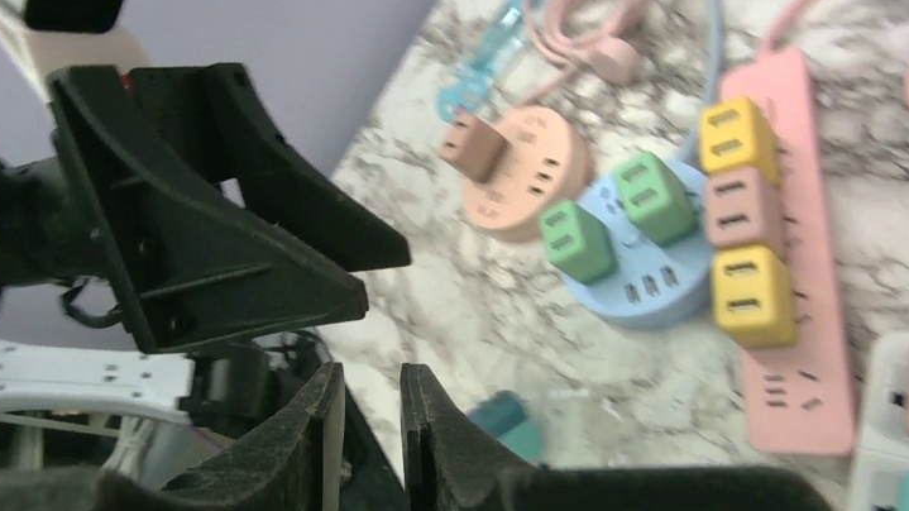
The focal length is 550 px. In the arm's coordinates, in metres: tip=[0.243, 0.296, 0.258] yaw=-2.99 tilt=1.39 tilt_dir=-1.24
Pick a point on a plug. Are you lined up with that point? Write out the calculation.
Plug: pixel (751, 275)
Going straight down, the gripper lands at: (699, 466)
Gap right in the image ≈ 0.065 m
Gap up in the image ≈ 0.071 m
Image right, in the arm's axes = (cos(yaw), sin(yaw)) = (cos(-2.99), sin(-2.99)) = (-0.989, -0.151)
Image up, in the arm's axes = (-sin(yaw), cos(yaw)) = (0.151, -0.989)
Move = gap right × image right + gap up × image up = 0.065 × (-0.989, -0.151) + 0.071 × (0.151, -0.989) = (-0.054, -0.080) m
Target = tip + move = (0.243, 0.296) + (-0.054, -0.080) = (0.189, 0.216) m
Length of the move = √((-0.054)² + (-0.080)²) = 0.097 m
Lined up (within 0.02 m)? 0.097 ≥ 0.02, so no
